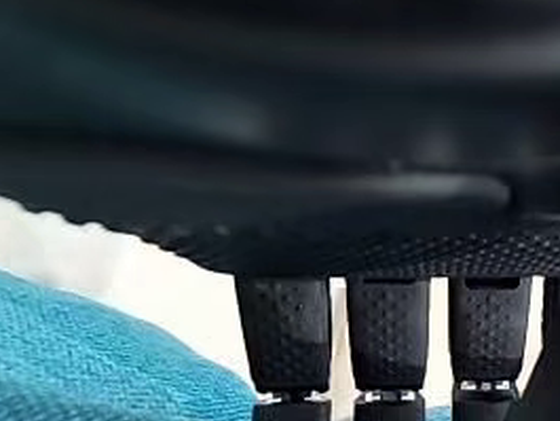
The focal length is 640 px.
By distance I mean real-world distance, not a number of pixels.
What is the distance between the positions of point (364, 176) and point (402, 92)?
11mm

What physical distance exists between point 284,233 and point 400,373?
7.0 centimetres

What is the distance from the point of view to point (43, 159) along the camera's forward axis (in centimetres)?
7.6

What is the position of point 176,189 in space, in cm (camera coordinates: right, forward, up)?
(-1.1, 7.8, 0.2)

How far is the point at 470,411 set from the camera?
0.130m

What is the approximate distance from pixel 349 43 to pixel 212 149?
0.062ft

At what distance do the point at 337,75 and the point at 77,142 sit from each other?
28 mm

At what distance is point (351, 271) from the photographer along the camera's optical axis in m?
0.099

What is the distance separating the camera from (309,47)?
0.205 ft

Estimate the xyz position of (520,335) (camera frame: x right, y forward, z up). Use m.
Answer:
(0.046, 0.118, -0.023)

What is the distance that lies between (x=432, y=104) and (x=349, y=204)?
17 millimetres

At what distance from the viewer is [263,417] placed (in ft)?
0.449

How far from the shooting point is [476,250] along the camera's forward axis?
0.288 ft

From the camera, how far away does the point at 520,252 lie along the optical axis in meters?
0.086

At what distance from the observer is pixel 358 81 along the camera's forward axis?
0.206ft

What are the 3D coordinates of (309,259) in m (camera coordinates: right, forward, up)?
(0.004, 0.096, -0.007)

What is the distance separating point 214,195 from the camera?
7.7 centimetres
